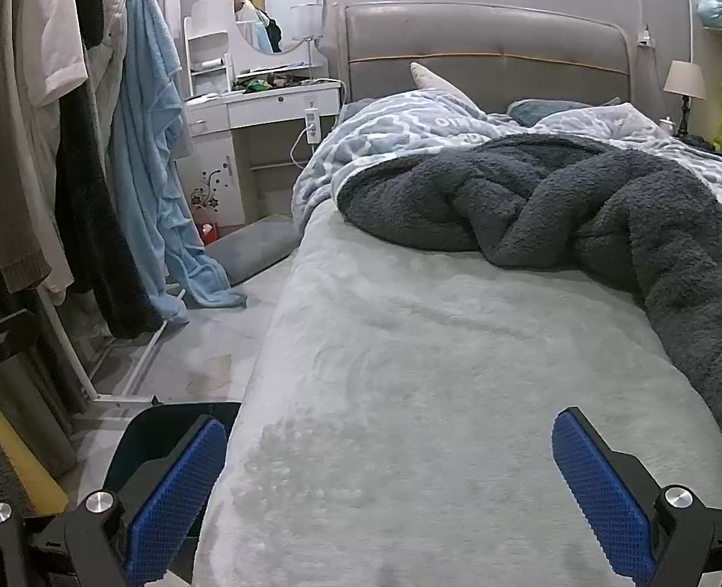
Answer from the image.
The surface at 208,220 is how far from the surface at 294,11 in meters? Tell me briefly. Somewhere around 1.03m.
The surface at 719,323 is how far from the surface at 221,243 in meters? Tell me briefly. Somewhere around 1.62m.
The surface at 573,180 is how far from the surface at 381,451 in meters? Tell me briefly. Somewhere around 0.37m.
What's the distance from my viewpoint to the surface at 573,180 in meters? Tell me briefly. About 0.42m.
